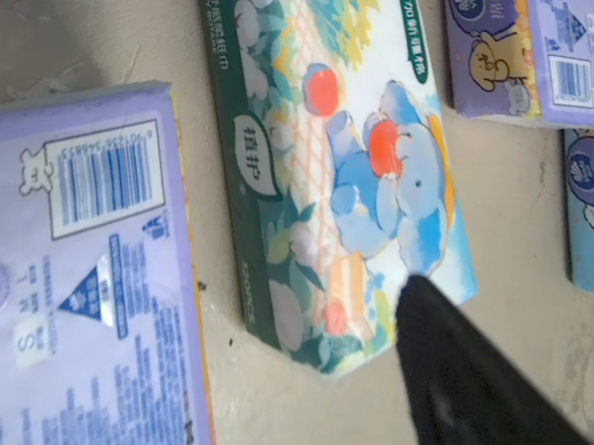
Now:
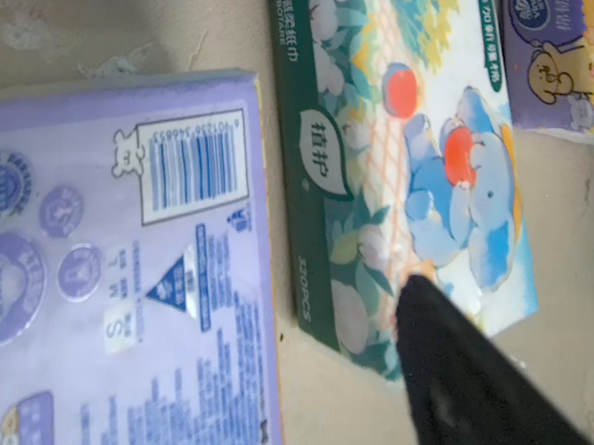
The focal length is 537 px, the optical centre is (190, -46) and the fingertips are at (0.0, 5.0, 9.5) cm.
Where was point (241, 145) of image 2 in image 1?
[156, 155]
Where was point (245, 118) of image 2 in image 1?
[159, 128]
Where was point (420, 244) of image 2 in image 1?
[347, 237]
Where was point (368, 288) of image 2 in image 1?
[301, 285]
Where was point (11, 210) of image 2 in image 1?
out of view
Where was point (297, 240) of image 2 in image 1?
[240, 243]
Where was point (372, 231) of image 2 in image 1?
[300, 228]
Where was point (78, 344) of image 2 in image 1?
out of view
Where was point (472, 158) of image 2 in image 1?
[398, 150]
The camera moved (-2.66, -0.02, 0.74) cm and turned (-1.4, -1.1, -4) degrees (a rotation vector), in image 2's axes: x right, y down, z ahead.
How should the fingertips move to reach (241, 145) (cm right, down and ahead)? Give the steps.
Same point in image 1: (156, 155)
Lens distortion: small
Corrected for the turn = (156, 155) rotated by (1.4, 1.1, 4) degrees = (153, 137)
Parallax in x = 153 - 241 = -88 px
Pixels from centre = 153 - 190 = -37 px
Depth = (focal length * move right - pixels from centre * move ahead) / parallax = (537 * (-2.66) - (-37) * 0.74) / (-88) = (-1428.42 - (-27.38)) / (-88) = -1401.04 / (-88) = 15.9 cm
Right of the camera ~ 1.5 cm
Down from the camera ~ 5.3 cm
Offset = (right, down, depth) - fingertips = (1.5, 5.3, 15.9) - (0.0, 5.0, 9.5) = (1.5, 0.3, 6.4) cm
Between the fingers? no
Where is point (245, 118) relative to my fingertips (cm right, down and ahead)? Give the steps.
Same point in image 1: (159, 128)
Lens distortion: small
Corrected for the turn = (159, 128) rotated by (1.4, 1.1, 4) degrees = (158, 111)
Parallax in x = 158 - 245 = -87 px
Pixels from centre = 158 - 190 = -32 px
Depth = (focal length * move right - pixels from centre * move ahead) / parallax = (537 * (-2.66) - (-32) * 0.74) / (-87) = (-1428.42 - (-23.68)) / (-87) = -1404.74 / (-87) = 16.1 cm
Right of the camera ~ 1.7 cm
Down from the camera ~ 4.6 cm
Offset = (right, down, depth) - fingertips = (1.7, 4.6, 16.1) - (0.0, 5.0, 9.5) = (1.7, -0.4, 6.6) cm
Between the fingers? no
